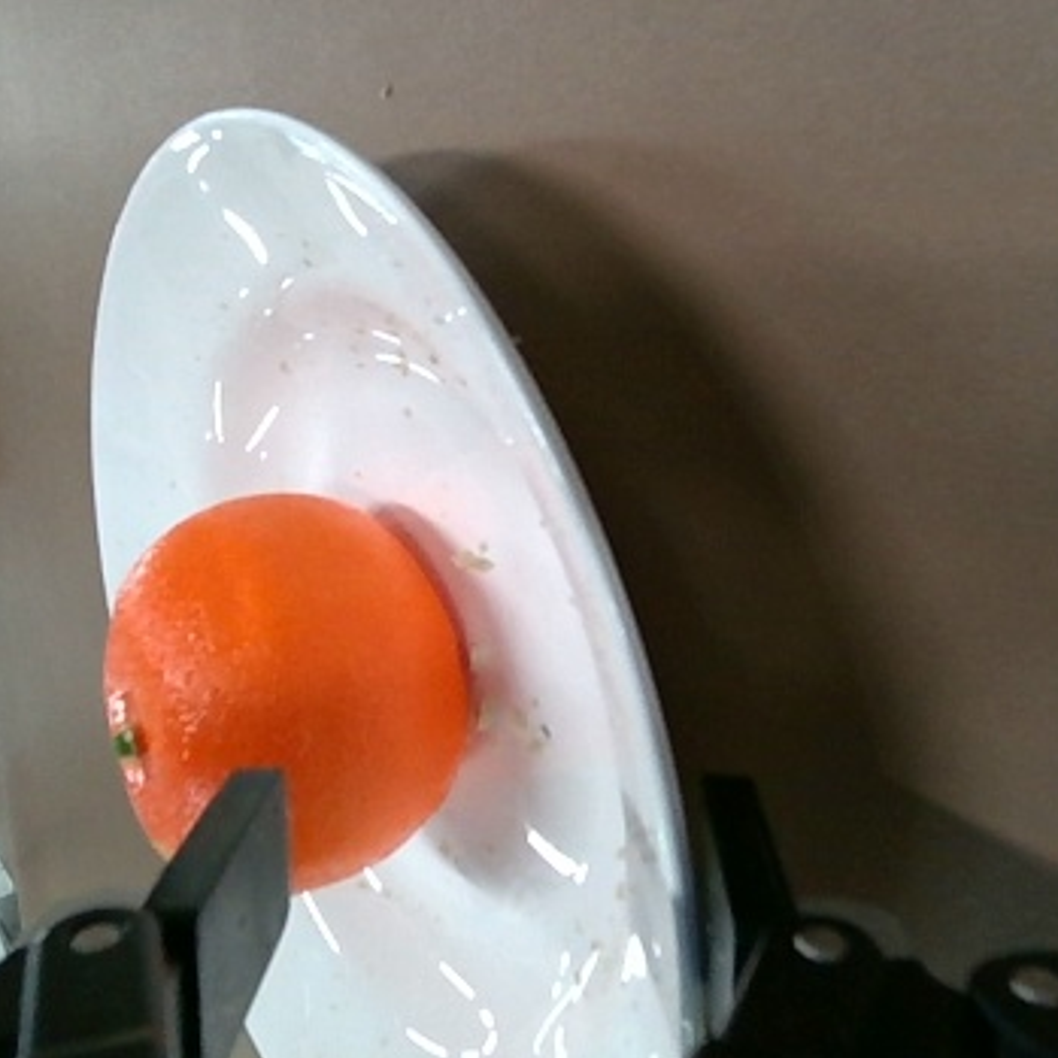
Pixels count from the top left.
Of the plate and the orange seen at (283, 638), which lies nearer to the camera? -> the orange
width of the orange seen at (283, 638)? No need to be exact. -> roughly 6 cm
